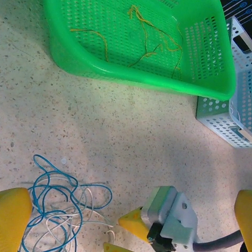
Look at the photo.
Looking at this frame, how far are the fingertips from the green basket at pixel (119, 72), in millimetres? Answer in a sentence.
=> That's about 157 mm.
